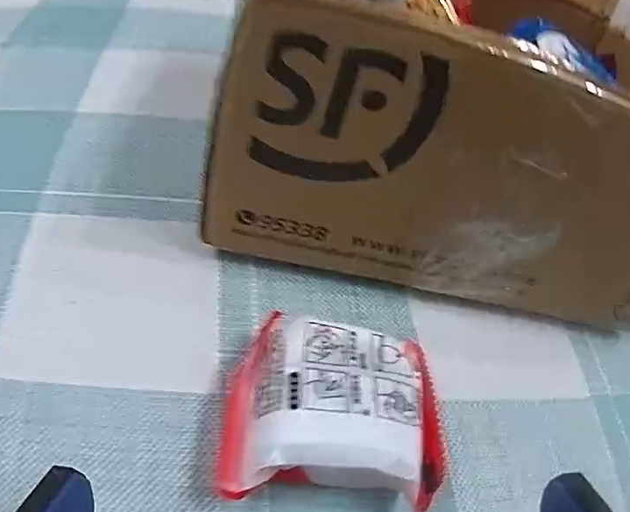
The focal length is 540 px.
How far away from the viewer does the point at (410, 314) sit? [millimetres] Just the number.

240

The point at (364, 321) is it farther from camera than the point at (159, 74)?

nope

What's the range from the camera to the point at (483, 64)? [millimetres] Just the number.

163

